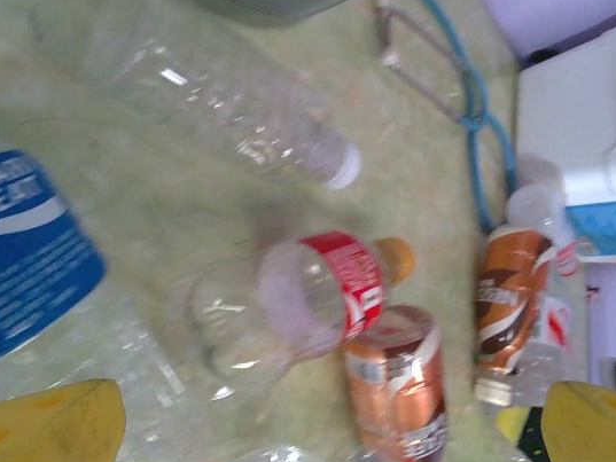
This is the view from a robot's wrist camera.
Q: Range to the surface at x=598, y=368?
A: 72.5 centimeters
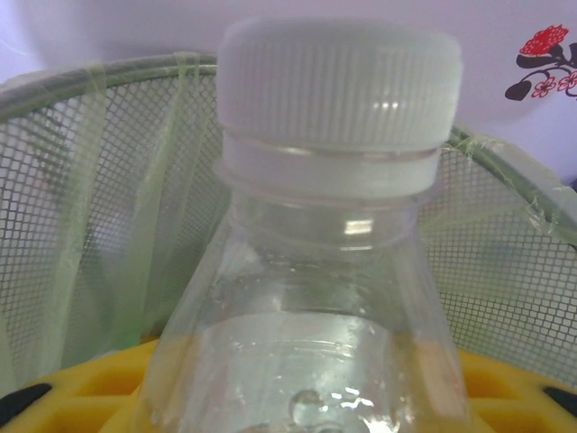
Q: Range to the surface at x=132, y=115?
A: 14.4 centimeters
